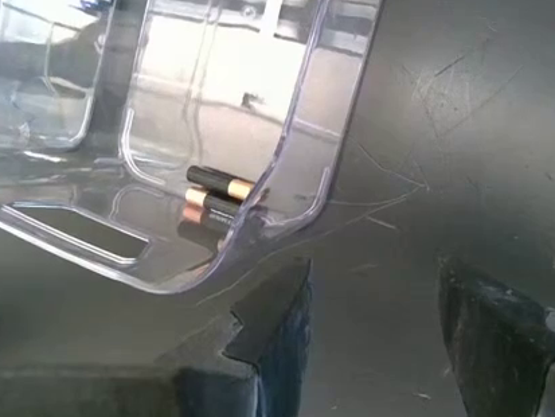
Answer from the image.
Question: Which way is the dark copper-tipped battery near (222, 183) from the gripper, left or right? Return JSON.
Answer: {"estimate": "left"}

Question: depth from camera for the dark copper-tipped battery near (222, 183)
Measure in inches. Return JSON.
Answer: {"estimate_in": 9.9}

